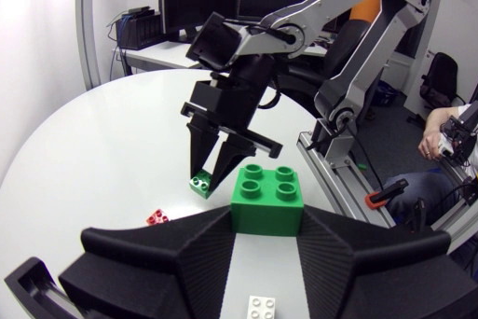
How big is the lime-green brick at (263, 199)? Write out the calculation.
True size ~ 3.3 cm
Opposite edges: (232, 197), (303, 203)
Size in pixels = sqrt((303 - 232)**2 + (203 - 197)**2) = 71 px
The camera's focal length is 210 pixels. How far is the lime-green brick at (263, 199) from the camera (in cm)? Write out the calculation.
Distance from the camera = focal length * true size / size in pixels = 210 * 3.3 / 71 = 9.8 cm
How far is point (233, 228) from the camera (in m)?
0.098
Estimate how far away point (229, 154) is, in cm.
26.1
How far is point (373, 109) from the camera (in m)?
2.343
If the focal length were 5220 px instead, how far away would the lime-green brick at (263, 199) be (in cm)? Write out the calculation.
Distance from the camera = focal length * true size / size in pixels = 5220 * 3.3 / 71 = 242.6 cm
